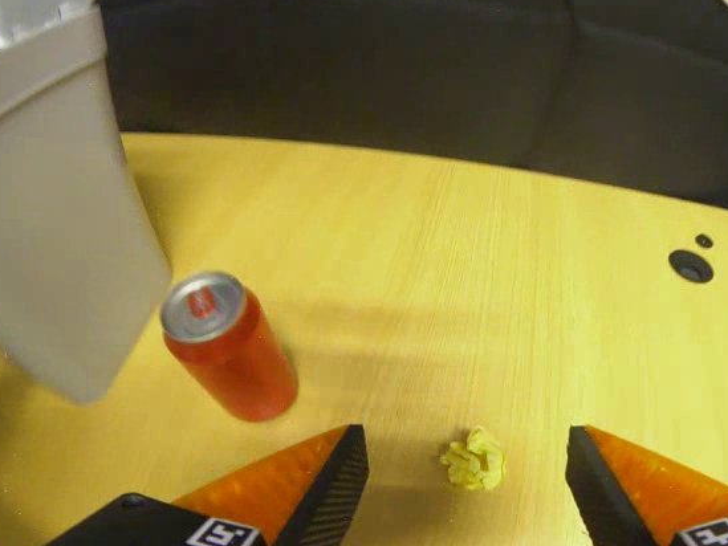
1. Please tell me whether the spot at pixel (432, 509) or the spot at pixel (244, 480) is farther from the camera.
the spot at pixel (432, 509)
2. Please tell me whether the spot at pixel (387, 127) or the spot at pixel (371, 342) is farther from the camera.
the spot at pixel (387, 127)
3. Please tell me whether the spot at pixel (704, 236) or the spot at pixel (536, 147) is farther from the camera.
the spot at pixel (536, 147)
